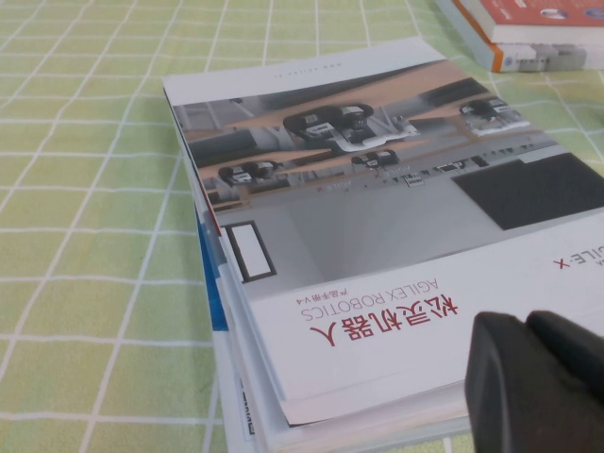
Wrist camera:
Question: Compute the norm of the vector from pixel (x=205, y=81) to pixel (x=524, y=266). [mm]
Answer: 276 millimeters

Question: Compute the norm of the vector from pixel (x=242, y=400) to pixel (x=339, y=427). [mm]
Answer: 49 millimeters

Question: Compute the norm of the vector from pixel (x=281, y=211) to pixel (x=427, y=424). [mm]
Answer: 134 millimeters

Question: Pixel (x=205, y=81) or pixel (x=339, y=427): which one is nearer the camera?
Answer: pixel (x=339, y=427)

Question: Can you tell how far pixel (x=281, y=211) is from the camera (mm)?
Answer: 305 millimeters

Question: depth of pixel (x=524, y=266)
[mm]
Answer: 261 millimeters

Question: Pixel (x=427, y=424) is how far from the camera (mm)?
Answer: 219 millimeters

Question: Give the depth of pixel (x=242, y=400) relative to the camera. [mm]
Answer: 242 millimeters

